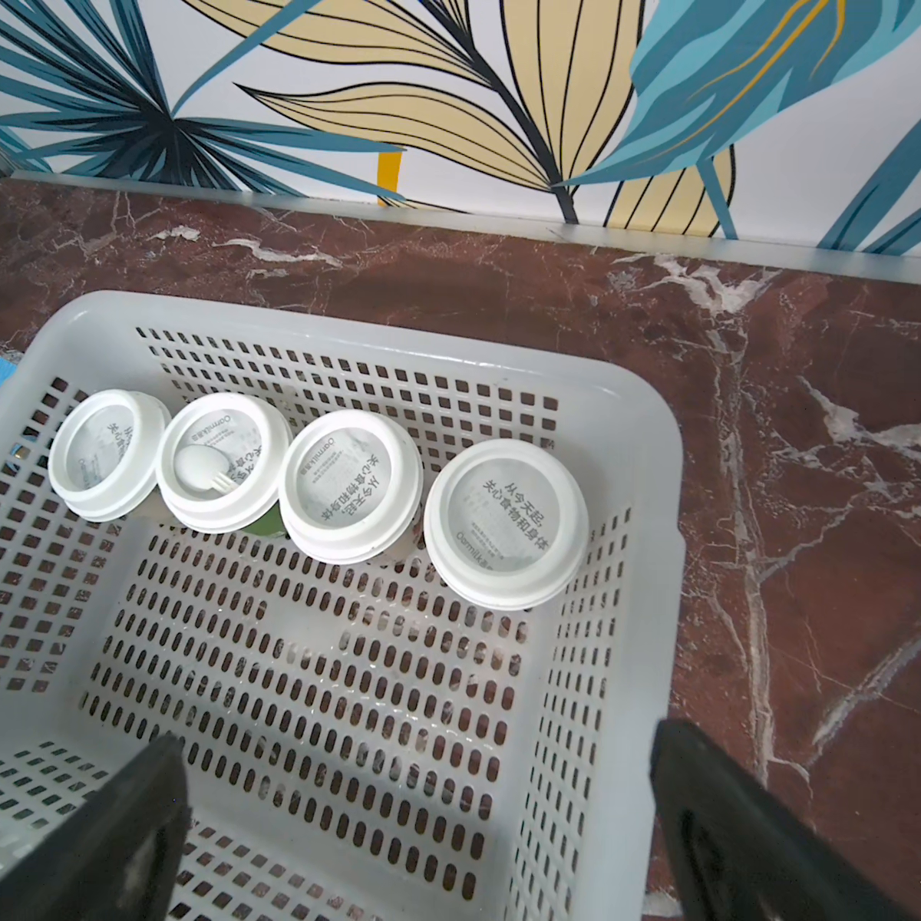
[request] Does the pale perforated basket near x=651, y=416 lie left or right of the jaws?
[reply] The answer is right.
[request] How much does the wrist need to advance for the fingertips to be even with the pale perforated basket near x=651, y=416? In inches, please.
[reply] Around 5.0 inches to go.
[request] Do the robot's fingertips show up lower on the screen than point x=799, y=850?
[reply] No.
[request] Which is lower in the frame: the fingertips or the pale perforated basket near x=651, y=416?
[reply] The fingertips are lower in the frame.
